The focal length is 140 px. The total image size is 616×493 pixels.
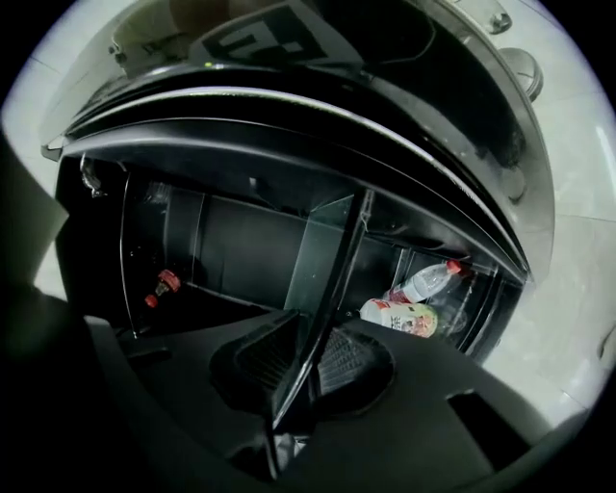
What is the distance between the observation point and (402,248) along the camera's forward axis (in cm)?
41.1

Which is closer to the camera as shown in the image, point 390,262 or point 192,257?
point 192,257

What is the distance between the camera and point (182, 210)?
12.69 inches

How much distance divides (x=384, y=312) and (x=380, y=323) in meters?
0.02

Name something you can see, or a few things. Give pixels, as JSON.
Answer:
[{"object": "shelf", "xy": [332, 261]}]

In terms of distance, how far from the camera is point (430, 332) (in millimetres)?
232

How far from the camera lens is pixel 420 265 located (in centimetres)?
35.2

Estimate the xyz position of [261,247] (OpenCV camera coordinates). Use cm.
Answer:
(-12.3, 1.4, 37.0)

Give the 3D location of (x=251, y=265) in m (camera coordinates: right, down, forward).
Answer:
(-0.152, 0.061, 0.373)

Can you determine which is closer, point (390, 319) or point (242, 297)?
point (390, 319)

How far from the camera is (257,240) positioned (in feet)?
1.20

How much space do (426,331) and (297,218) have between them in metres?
0.41

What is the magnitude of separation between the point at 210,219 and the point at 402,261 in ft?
1.88

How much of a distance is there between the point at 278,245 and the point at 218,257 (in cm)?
17.0

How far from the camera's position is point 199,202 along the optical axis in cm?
32.8

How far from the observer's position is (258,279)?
0.38 meters

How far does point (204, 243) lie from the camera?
346 mm

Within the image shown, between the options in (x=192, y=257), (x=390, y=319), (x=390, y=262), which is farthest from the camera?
(x=390, y=262)
